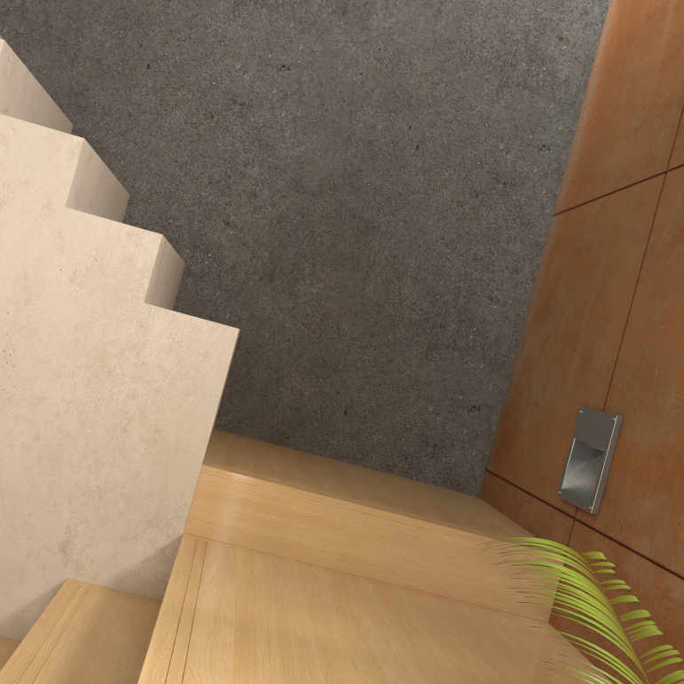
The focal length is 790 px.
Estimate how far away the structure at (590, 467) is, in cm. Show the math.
Opposite edges: (603, 411), (578, 507)
Real size ≈ 26.5 cm
Size in pixels = √((603 − 578)² + (507 − 411)²) = 99 px
Distance from the camera = focal length × real size ÷ size in pixels = 790 × 26.5 ÷ 99 = 211.5 cm
